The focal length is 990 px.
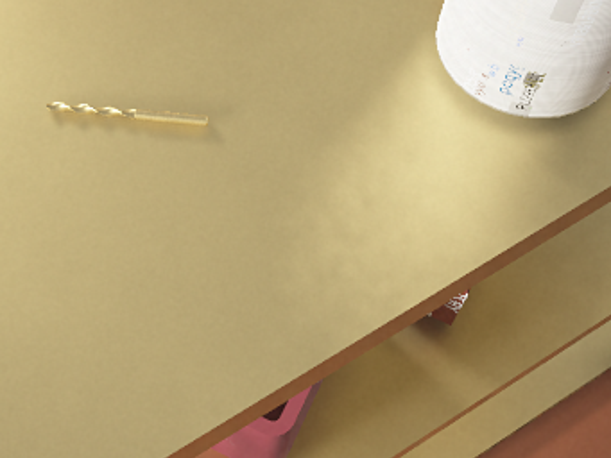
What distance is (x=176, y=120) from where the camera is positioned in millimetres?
285

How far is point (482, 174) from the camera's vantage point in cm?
28.7

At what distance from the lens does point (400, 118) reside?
0.294m

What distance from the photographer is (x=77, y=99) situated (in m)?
0.288

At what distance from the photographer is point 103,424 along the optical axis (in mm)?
242

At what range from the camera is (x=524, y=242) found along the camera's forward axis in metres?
0.281

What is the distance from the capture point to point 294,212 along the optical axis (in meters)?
0.276
